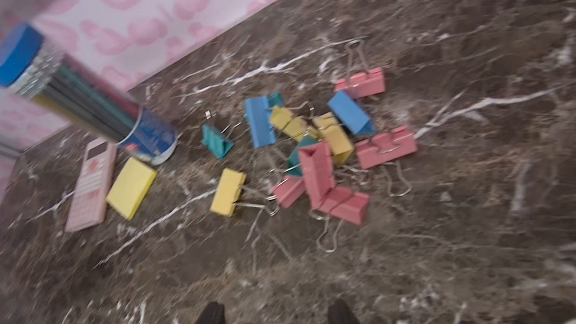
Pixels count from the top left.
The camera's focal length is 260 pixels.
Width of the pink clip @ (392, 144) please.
approx. 27 mm
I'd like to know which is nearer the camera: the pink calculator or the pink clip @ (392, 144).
the pink clip
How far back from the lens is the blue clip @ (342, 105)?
approx. 276 mm
